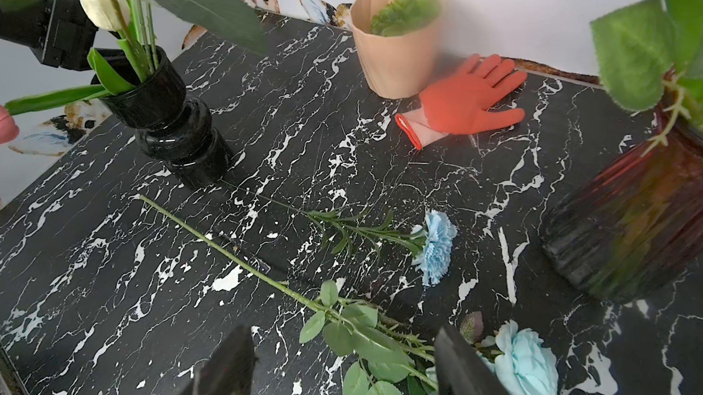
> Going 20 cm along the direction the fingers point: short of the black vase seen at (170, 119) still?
yes
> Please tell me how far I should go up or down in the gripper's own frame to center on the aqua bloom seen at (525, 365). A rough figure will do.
The up/down offset of the aqua bloom seen at (525, 365) from the tool axis, in the tool frame, is 16 cm down.
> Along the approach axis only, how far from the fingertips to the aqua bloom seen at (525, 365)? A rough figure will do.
9 cm or so.
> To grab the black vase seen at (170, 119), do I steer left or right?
Left.
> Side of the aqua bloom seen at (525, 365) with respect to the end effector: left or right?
Right.
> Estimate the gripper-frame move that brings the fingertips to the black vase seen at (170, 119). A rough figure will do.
Shift 22 cm to the left, 4 cm down and 31 cm forward.
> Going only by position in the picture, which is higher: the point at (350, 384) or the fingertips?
The fingertips are higher in the picture.
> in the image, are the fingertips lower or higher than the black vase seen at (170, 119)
In the image, the fingertips appear lower than the black vase seen at (170, 119).
